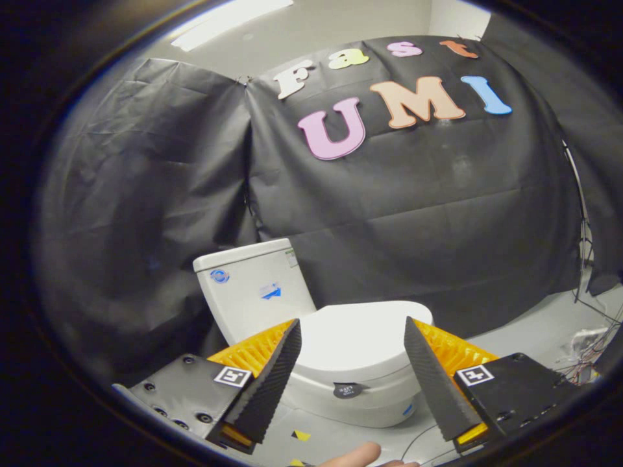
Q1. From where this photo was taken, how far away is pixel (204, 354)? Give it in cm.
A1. Its depth is about 57.1 centimetres.

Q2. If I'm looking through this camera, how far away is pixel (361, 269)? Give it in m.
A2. Depth: 0.812 metres.

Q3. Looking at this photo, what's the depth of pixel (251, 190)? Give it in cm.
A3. Depth: 100.2 centimetres.

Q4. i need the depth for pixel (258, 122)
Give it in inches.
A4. It's 39.2 inches away.

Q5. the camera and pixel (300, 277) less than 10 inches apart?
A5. no

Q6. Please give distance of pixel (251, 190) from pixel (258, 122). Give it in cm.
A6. Roughly 44.5 centimetres in a straight line.

